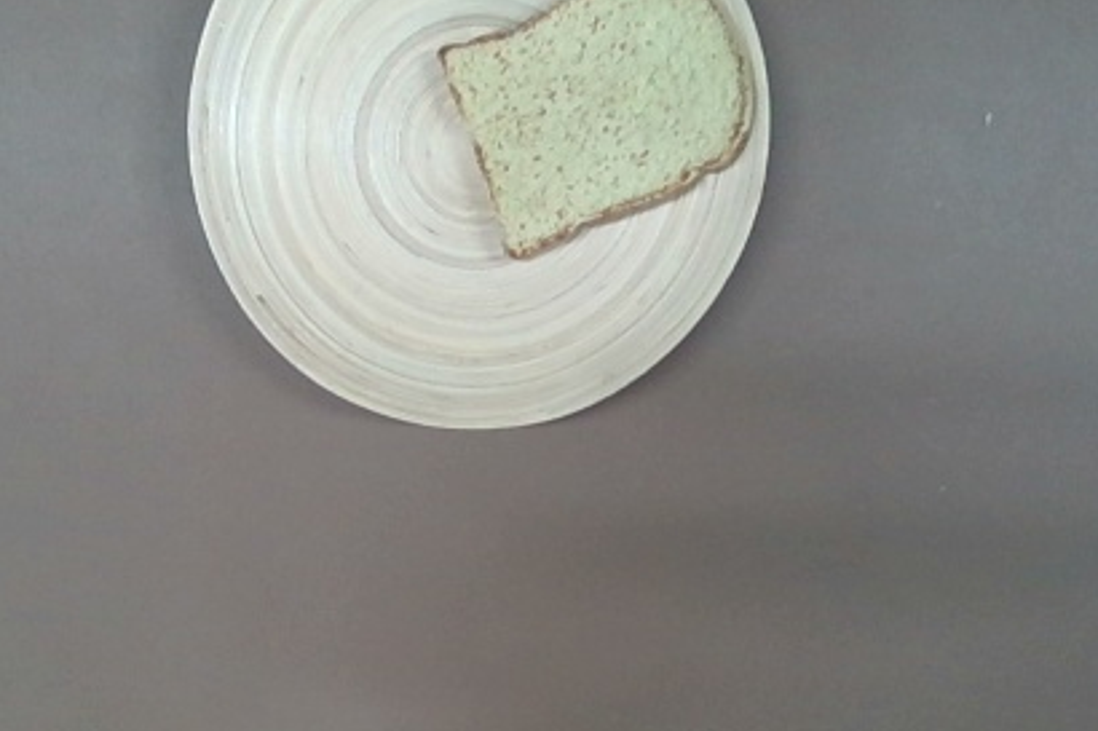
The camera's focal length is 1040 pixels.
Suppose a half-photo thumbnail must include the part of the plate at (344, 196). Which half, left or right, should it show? Left.
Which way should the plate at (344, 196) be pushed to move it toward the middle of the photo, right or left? Right.
